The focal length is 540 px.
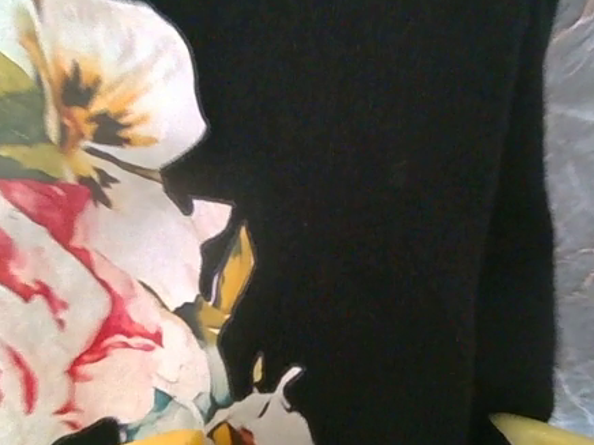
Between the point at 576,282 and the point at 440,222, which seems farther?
the point at 576,282

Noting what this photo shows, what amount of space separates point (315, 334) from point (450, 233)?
0.088 ft

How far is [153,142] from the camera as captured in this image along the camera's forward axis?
0.303 feet

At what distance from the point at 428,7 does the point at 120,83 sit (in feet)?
0.168

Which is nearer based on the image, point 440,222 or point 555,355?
point 440,222

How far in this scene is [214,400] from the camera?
0.301 ft

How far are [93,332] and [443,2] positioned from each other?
0.080 m

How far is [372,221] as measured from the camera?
8.4cm

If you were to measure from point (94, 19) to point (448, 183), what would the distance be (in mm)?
63

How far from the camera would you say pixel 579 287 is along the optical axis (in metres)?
0.110

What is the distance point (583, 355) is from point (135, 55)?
10.7cm

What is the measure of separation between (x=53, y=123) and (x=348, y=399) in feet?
0.213

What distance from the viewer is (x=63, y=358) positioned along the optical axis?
0.311ft

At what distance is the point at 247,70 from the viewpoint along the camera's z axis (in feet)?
0.295

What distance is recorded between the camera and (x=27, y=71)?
8.9 cm

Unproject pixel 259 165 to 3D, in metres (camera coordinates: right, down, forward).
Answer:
(-0.006, -0.009, 0.089)

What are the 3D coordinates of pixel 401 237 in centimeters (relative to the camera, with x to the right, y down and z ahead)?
(1.7, 0.2, 8.4)

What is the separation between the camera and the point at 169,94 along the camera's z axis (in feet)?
0.302

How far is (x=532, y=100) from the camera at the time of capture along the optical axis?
0.106 metres

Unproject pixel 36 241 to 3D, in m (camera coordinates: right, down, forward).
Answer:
(-0.043, 0.003, 0.092)
